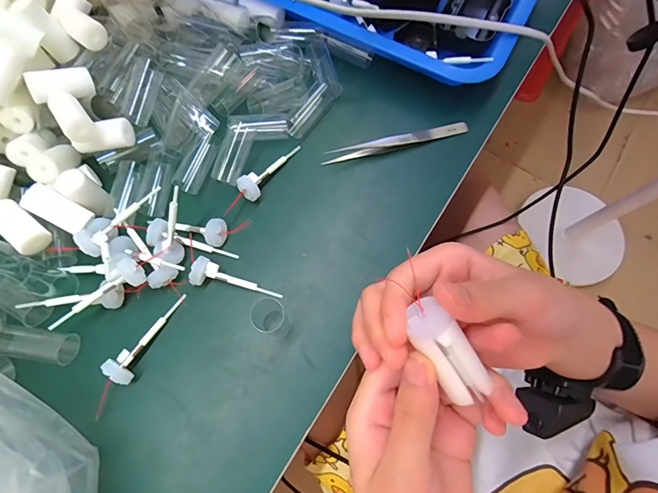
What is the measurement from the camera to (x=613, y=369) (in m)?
0.247

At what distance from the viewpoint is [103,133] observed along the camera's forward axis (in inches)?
10.62

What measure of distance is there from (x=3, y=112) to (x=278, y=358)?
0.876ft

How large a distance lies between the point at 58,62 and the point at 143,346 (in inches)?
9.06

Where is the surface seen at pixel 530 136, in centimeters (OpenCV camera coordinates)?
(65.7, -35.8, 119.7)

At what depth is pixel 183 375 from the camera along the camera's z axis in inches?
10.09

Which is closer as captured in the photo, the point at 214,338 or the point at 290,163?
the point at 214,338

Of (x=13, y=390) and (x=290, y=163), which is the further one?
(x=290, y=163)

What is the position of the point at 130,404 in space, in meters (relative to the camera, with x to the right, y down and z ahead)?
(-0.135, 0.107, 0.250)

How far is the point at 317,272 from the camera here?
0.280 meters

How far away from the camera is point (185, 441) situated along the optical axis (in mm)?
244

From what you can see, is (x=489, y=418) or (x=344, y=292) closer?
(x=489, y=418)

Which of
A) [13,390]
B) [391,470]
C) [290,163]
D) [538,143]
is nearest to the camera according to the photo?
[391,470]

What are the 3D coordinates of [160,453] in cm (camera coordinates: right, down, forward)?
(-11.1, 13.6, 24.2)

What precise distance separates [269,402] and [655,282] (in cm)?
139.4

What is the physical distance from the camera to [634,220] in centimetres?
112.4

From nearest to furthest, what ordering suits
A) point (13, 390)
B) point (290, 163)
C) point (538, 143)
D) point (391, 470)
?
point (391, 470)
point (13, 390)
point (290, 163)
point (538, 143)

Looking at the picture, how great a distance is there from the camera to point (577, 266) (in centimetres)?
105.8

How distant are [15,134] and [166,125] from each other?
107 mm

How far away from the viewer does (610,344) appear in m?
0.246

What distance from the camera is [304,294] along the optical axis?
0.275 m

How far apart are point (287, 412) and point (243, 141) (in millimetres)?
211

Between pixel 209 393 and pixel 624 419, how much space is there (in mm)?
360
